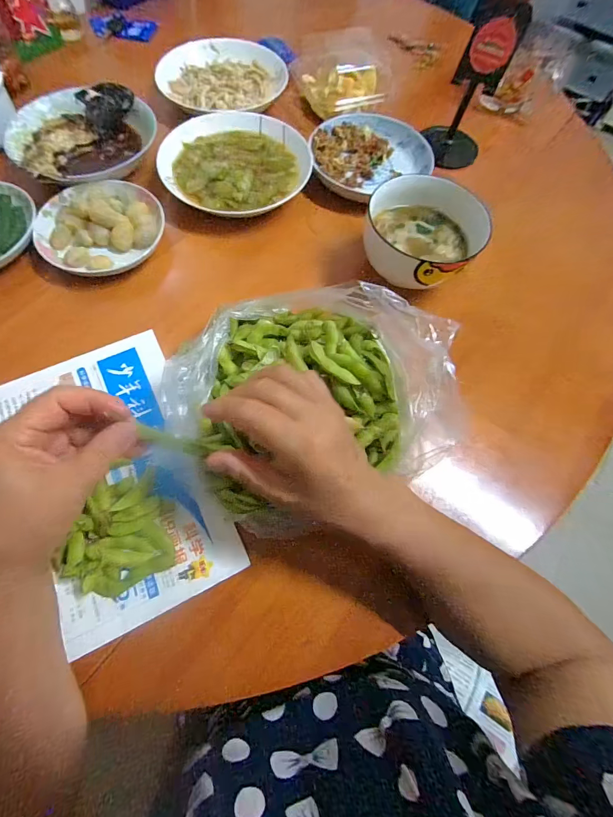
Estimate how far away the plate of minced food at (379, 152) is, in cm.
52.9
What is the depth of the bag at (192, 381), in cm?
32.4
